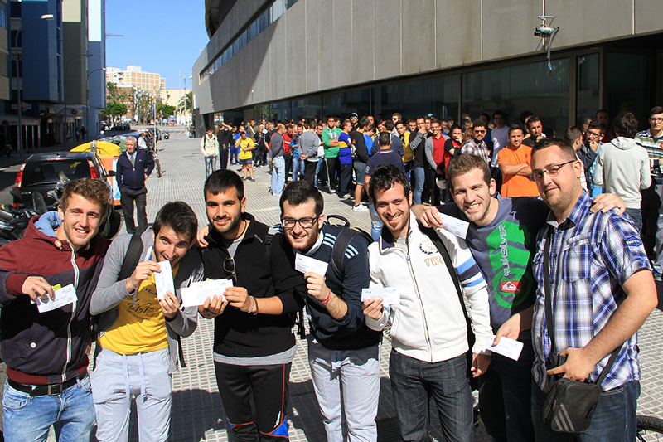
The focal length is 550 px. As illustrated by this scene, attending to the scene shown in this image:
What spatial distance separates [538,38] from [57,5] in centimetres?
6949

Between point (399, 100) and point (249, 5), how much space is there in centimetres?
2356

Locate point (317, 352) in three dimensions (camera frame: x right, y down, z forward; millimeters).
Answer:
(-82, 787, 3281)

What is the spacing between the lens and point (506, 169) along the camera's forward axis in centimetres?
772

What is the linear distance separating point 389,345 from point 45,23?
63050mm

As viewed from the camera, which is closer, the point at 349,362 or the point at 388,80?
the point at 349,362

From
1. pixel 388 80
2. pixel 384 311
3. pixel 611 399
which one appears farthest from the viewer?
pixel 388 80

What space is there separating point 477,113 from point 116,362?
1263 cm

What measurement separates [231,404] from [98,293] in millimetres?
999

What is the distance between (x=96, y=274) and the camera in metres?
3.16

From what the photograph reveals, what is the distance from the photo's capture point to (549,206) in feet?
9.59

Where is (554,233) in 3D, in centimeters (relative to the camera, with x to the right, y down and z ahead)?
(111, 6, 272)

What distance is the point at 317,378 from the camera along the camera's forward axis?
333cm

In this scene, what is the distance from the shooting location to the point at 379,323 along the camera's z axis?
3.01 meters

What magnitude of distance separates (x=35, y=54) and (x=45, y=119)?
820 centimetres

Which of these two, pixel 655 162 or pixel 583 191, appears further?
pixel 655 162

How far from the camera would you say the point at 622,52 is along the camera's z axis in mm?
10648

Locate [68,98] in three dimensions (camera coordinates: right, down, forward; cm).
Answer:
(-3738, -1742, 7800)

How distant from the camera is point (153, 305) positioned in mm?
3229

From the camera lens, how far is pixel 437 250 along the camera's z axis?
306 centimetres

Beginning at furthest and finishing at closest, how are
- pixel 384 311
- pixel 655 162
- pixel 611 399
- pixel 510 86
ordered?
pixel 510 86 > pixel 655 162 > pixel 384 311 > pixel 611 399

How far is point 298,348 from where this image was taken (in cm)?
591

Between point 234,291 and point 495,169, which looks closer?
point 234,291
